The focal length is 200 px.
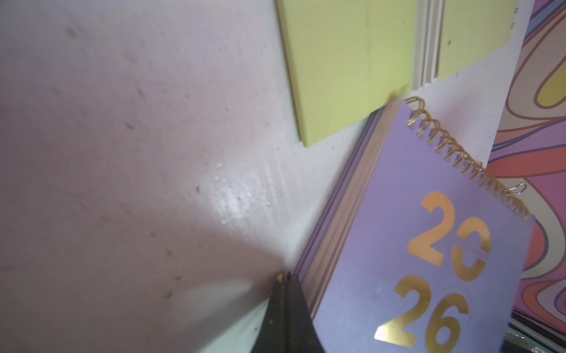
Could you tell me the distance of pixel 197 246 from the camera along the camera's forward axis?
6.6 cm

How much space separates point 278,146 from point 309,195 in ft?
0.096

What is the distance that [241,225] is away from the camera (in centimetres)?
7.4

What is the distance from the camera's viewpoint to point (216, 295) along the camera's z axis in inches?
3.01

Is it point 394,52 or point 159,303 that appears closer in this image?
point 159,303

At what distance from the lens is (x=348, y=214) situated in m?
0.095

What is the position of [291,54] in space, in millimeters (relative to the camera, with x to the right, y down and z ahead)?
(3, -37, 66)

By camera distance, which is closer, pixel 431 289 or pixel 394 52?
pixel 394 52

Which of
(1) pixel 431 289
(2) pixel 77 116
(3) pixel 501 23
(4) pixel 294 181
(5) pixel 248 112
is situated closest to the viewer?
(2) pixel 77 116

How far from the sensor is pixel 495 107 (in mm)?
256

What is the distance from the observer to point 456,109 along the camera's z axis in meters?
0.171

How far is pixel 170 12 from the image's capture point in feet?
0.151

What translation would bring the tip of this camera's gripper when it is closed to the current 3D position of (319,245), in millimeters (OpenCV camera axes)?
(17, -18, 1)

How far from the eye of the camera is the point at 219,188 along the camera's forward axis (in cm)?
6.5

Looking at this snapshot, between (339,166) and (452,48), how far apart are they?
86 mm

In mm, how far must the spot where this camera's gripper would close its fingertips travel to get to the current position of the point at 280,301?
21

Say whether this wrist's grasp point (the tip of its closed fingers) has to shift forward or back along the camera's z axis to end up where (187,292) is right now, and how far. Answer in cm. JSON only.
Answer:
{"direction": "back", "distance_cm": 2.7}

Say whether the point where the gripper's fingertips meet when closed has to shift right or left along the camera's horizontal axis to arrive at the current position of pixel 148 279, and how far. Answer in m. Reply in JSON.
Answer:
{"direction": "left", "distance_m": 0.041}

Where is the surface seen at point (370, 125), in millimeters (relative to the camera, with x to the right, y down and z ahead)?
(45, -23, 102)

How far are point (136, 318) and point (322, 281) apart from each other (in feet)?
0.232

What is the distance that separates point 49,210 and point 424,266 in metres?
0.155

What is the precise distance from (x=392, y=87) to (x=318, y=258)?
88mm

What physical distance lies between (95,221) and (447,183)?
0.155 metres

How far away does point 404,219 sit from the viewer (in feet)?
0.344

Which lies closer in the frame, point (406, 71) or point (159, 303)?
point (159, 303)

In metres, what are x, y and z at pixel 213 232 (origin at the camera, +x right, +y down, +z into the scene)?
(-0.024, 0.019, 0.068)

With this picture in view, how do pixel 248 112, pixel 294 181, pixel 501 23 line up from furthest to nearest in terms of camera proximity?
pixel 501 23 > pixel 294 181 > pixel 248 112
